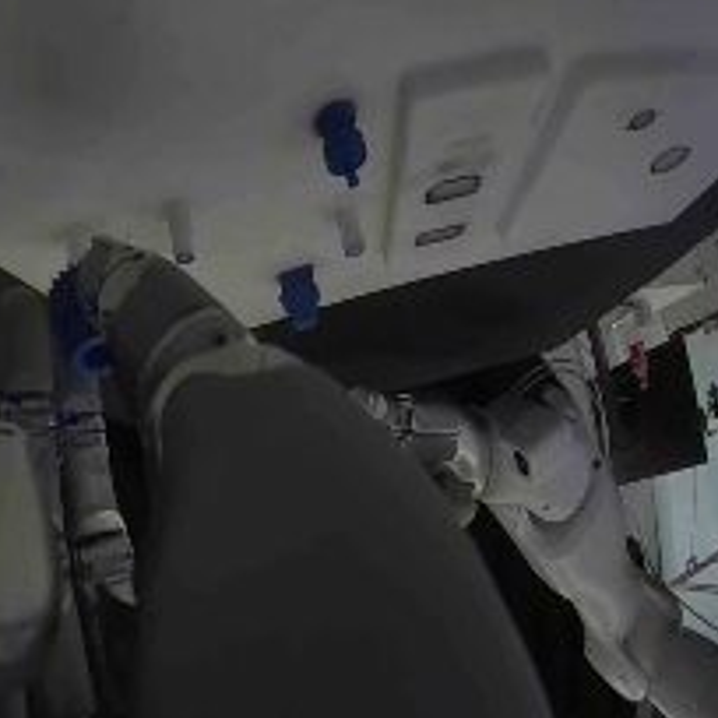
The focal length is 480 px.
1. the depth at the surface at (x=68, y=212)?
150 mm
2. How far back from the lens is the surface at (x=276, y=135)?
161 mm
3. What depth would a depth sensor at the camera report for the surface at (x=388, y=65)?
149 mm
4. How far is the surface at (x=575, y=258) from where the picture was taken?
375 mm
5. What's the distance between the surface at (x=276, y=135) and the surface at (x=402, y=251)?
107 mm
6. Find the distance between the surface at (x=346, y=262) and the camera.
273 mm
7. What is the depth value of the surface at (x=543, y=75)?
161 mm
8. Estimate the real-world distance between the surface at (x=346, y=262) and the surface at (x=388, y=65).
129 mm
